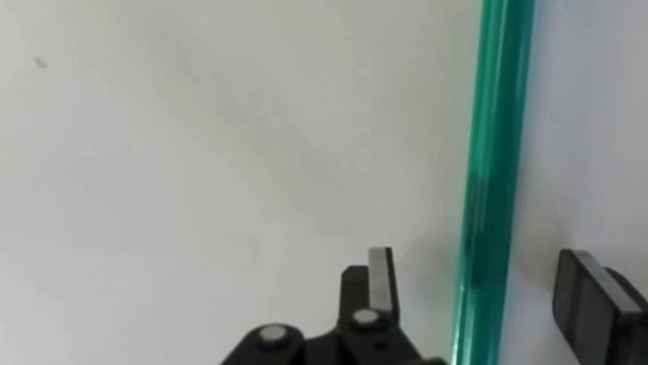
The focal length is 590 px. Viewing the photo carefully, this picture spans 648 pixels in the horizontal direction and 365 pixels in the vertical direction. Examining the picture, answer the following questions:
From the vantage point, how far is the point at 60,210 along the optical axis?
187 millimetres

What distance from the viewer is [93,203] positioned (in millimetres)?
184

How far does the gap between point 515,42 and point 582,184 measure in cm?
4.2

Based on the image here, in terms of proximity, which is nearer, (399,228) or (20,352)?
(399,228)

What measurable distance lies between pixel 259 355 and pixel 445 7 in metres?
0.092

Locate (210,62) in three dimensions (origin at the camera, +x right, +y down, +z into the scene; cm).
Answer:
(-3.0, -3.2, 16.2)

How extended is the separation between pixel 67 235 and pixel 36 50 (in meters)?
0.056

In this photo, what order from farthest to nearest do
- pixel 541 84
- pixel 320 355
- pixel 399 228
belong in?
pixel 399 228 > pixel 541 84 > pixel 320 355

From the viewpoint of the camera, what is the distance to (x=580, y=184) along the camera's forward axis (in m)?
0.152

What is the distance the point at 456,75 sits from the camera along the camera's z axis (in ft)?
0.491

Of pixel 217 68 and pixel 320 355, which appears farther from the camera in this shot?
pixel 217 68

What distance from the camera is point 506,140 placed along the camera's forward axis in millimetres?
147

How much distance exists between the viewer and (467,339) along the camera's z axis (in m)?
0.165

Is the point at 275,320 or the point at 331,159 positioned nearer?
the point at 331,159

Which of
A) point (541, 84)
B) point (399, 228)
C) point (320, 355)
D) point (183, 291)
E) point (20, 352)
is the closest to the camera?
point (320, 355)

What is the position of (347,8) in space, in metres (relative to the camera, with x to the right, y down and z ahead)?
(0.006, -0.043, 0.150)

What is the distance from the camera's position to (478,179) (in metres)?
0.152

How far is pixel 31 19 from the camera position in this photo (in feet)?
0.549

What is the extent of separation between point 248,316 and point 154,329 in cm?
3.4

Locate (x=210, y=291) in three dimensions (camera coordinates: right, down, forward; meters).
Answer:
(-0.035, 0.034, 0.187)

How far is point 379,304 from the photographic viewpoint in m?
0.128

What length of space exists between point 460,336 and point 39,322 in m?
0.141

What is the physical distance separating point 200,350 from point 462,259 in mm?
93
